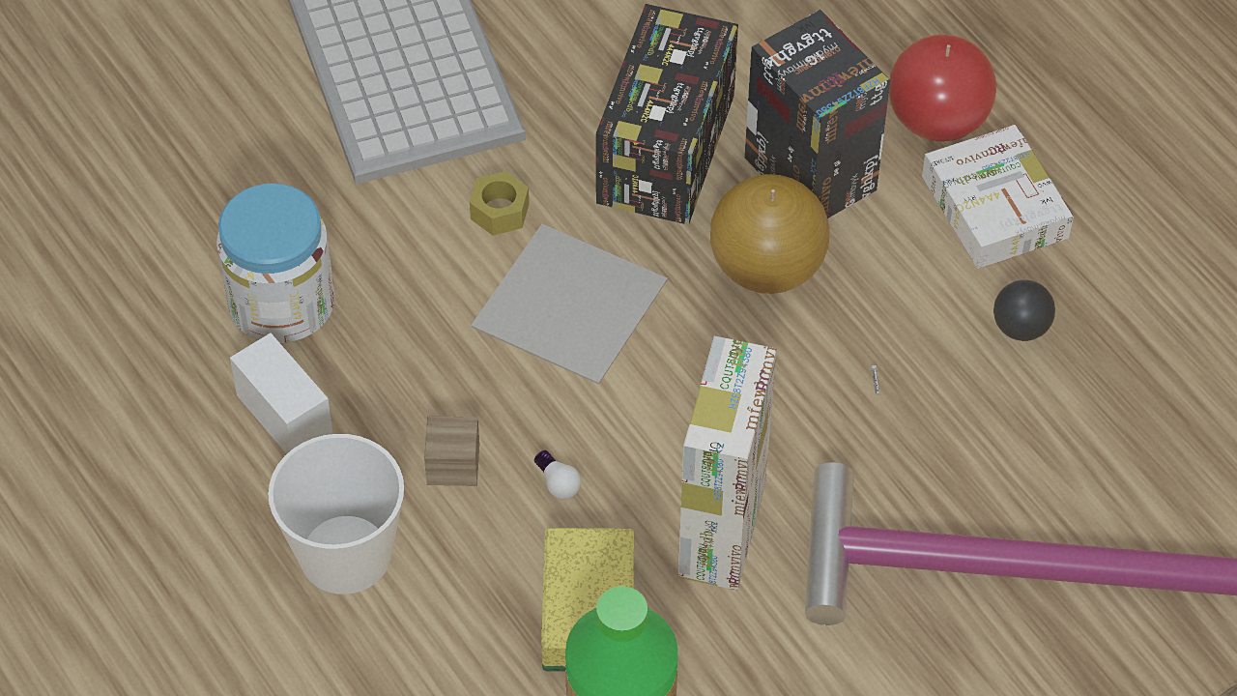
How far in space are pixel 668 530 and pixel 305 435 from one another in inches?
9.98

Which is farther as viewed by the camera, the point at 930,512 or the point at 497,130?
the point at 497,130

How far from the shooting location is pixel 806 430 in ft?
6.458

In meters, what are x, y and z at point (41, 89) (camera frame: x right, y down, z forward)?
(-0.431, -0.193, 2.141)

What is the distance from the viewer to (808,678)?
6.098 ft

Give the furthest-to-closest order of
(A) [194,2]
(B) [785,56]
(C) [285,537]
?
(A) [194,2], (B) [785,56], (C) [285,537]

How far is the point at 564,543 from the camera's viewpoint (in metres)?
1.876

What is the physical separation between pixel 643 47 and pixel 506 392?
10.79 inches

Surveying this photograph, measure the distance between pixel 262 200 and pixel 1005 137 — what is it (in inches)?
21.29

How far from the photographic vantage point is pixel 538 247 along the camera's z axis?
2.055m

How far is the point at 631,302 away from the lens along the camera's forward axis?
2028 millimetres

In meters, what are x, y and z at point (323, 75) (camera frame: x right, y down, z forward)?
(-0.219, -0.202, 2.131)

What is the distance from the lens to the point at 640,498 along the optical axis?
76.25 inches

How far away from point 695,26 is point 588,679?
22.14 inches

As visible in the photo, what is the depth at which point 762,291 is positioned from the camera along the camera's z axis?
2.007 metres

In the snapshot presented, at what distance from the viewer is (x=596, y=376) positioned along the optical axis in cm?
199.1

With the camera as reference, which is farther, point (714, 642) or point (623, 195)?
point (623, 195)
